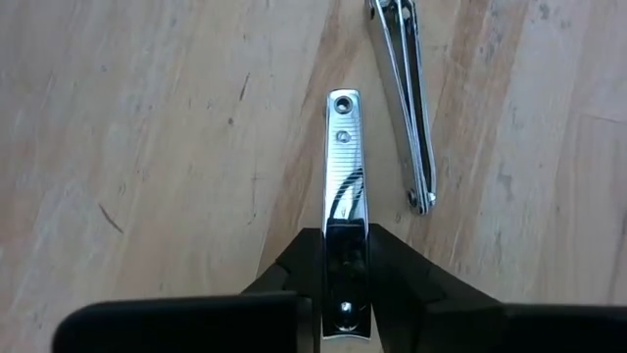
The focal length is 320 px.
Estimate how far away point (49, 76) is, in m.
0.105
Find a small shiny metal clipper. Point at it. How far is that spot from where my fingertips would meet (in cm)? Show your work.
Where the fingertips would meet: pixel (345, 235), depth ≈ 11.0 cm
Small shiny metal clipper: pixel (390, 14), depth ≈ 10.3 cm
Forward = object depth - fingertip depth = 10.3 - 11.0 = -0.7 cm
Right of the fingertips ≈ 1.4 cm
Down from the fingertips ≈ -7.3 cm
Straight-line distance = √(forward² + right² + down²) = √((-0.7)² + 1.4² + (-7.3)²) = 7.5 cm
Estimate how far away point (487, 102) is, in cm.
10.5
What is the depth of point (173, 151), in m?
0.104
